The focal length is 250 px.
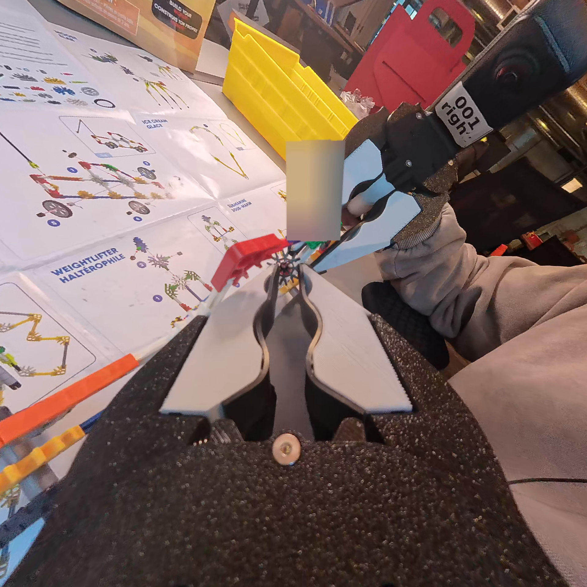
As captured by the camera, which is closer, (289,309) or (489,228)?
(289,309)

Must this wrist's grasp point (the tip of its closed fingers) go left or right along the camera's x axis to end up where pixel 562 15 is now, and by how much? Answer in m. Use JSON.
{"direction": "right", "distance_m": 0.122}

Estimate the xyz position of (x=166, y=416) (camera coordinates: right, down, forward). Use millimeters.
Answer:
(-32, 31, 62)

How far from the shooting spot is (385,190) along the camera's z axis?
0.674 ft

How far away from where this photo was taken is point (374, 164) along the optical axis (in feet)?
0.583

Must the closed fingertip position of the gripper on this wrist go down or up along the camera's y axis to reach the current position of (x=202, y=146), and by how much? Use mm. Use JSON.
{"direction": "up", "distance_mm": 188}

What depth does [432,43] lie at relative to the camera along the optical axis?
0.722m

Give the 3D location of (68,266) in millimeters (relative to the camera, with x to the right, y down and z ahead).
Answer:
(-158, -19, 173)

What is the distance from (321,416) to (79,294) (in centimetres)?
18.4

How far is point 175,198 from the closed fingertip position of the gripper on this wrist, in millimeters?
188

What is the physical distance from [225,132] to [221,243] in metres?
0.240

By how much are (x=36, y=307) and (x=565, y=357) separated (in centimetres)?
41.0

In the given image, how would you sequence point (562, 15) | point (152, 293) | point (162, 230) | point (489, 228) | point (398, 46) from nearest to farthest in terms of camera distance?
point (562, 15) < point (152, 293) < point (162, 230) < point (398, 46) < point (489, 228)

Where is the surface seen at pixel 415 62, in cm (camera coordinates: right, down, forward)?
(37.3, -70.6, 75.3)

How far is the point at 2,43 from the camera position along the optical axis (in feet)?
0.783

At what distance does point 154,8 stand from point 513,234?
3.840 ft

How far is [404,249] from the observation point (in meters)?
0.326

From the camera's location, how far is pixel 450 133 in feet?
0.631

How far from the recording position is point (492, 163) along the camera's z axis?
3.978 meters

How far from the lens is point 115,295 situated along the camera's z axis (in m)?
0.181

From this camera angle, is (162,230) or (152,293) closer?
(152,293)

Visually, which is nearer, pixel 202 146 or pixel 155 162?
pixel 155 162

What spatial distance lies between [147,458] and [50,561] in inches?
0.69

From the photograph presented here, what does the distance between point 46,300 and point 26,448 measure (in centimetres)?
9.4

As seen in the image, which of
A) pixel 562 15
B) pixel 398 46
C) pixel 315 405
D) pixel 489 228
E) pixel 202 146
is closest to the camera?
pixel 315 405

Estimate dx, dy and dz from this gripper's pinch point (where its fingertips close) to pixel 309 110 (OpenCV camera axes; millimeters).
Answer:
(26, -280, 243)

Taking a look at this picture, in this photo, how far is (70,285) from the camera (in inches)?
6.63
